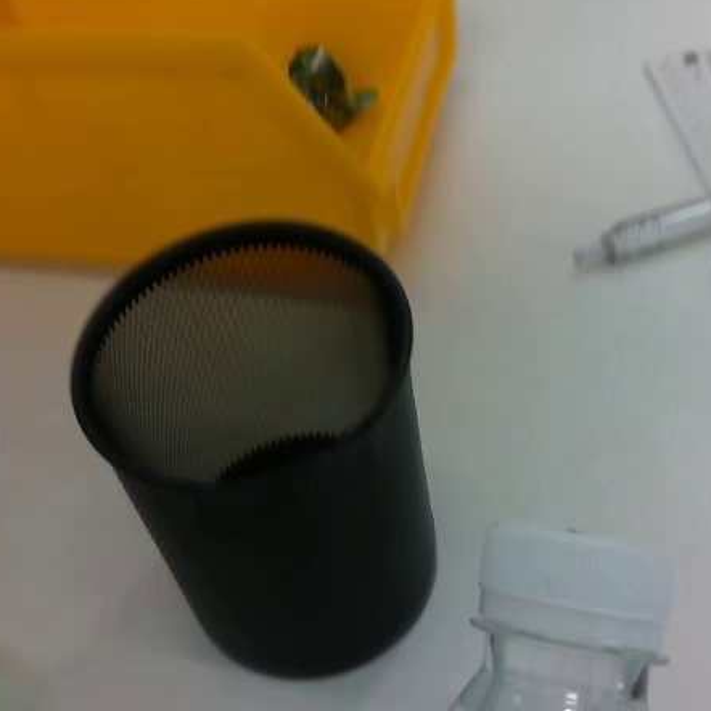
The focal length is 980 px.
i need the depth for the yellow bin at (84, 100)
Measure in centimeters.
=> 32.9 cm
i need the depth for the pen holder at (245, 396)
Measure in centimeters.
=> 29.5 cm
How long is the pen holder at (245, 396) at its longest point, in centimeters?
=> 12.6 cm
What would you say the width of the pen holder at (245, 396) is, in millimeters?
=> 75 mm
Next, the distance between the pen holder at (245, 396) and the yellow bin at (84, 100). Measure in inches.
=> 4.6 in
